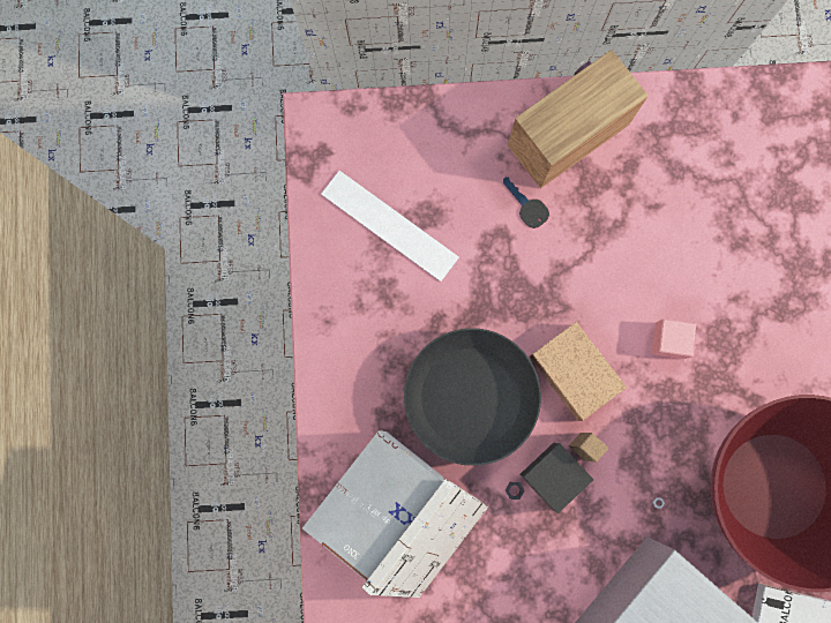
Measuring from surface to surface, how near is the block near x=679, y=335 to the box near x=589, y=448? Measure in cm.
11
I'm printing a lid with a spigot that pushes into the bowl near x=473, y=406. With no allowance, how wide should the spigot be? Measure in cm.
13
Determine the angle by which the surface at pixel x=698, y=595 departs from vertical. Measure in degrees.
90
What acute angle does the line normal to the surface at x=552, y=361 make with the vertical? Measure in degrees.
0
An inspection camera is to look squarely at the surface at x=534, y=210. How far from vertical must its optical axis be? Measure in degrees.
0
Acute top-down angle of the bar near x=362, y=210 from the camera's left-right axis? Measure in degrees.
37
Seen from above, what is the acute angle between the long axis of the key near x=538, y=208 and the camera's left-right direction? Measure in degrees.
51
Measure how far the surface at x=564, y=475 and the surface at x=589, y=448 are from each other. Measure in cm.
4
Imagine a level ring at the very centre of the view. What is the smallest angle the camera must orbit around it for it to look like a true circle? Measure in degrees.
8
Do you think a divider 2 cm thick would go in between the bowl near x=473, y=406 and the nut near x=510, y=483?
Yes.
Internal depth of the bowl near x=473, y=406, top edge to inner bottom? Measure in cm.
3
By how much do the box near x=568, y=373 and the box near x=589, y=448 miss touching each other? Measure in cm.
1
